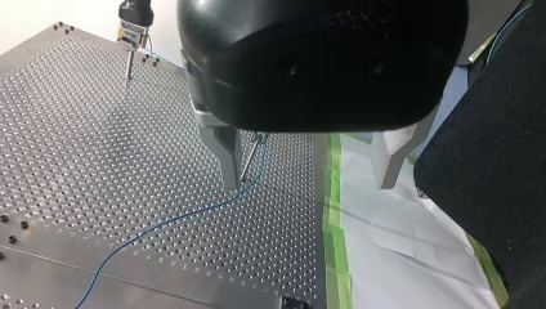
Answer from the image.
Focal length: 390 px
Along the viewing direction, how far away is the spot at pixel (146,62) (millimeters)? 1089 mm.
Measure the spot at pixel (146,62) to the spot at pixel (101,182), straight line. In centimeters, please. 49 cm.
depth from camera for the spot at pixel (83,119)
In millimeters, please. 823 mm.
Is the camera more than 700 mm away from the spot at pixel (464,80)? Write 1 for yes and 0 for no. 1
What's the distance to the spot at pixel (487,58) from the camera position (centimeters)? 144 cm.
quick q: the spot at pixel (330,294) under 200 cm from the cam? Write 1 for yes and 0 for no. 1
